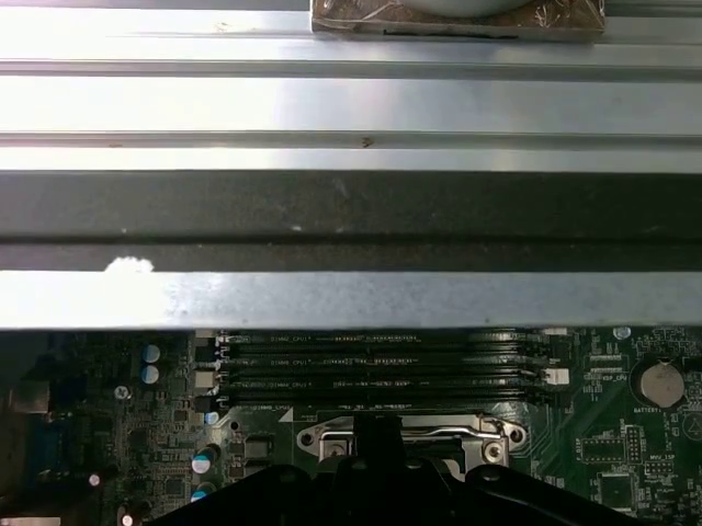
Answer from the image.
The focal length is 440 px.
- pixel x=430, y=16 distance to camera: 23.0 cm
- depth at pixel x=219, y=472: 19.0 cm
- pixel x=399, y=410/pixel x=136, y=59 farther from lens: pixel x=136, y=59
- camera-to-pixel x=143, y=56 distance: 23.2 cm
- point-to-point distance pixel x=399, y=410–pixel x=271, y=66: 18.9 cm
- pixel x=430, y=16 → pixel x=648, y=91 length: 12.8 cm
- pixel x=648, y=91 distance from lens: 23.8 cm
- depth reading for pixel x=271, y=66: 23.5 cm
